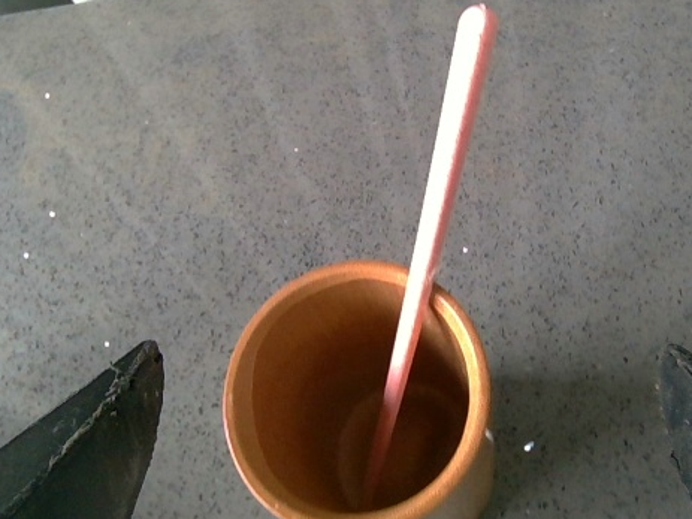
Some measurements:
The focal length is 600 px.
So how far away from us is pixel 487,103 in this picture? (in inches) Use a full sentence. Relative to the camera, pixel 487,103 sits at a depth of 14.9 in.
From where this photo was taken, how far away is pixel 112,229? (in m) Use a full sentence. From the lens, pixel 112,229 is about 0.395 m away.
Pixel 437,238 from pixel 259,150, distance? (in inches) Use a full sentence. As the crow flies, pixel 437,238 to pixel 259,150 is 10.1 in.
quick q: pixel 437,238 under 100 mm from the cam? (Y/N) N
